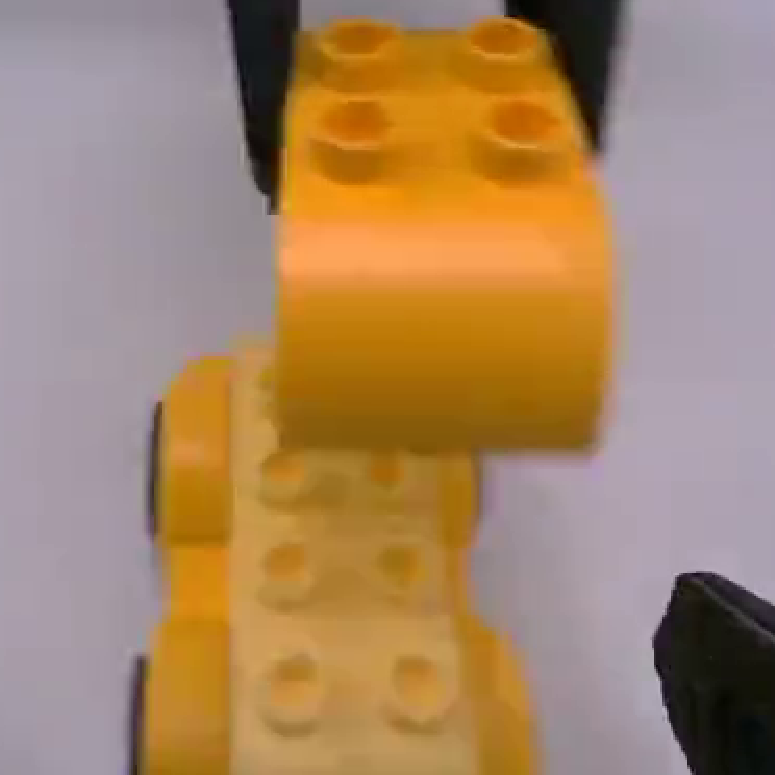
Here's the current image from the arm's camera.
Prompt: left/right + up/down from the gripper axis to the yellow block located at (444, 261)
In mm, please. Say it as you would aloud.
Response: fifteen millimetres to the right, forty-four millimetres up

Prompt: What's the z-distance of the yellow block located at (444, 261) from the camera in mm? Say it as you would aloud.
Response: seventy-seven millimetres

